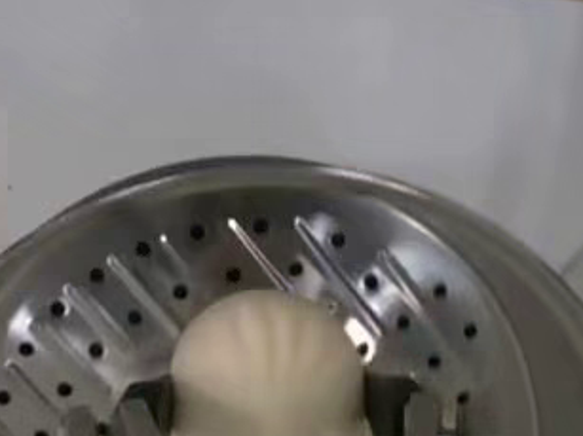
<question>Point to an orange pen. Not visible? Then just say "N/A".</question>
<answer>N/A</answer>
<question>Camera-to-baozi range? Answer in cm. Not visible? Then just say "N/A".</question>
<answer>22.5</answer>
